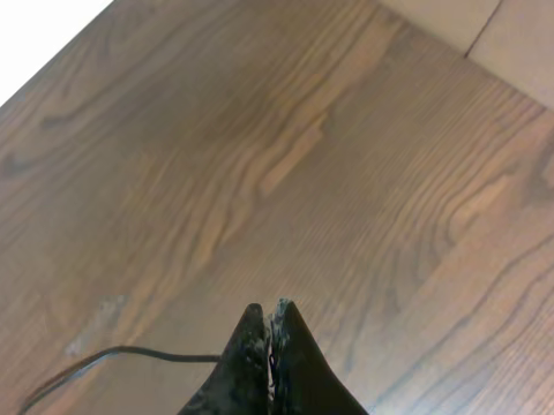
<question>Of the two, the surface at 353,29 and the surface at 519,173, which is closest to the camera? Answer in JSON.</question>
<answer>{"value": "surface at 519,173"}</answer>
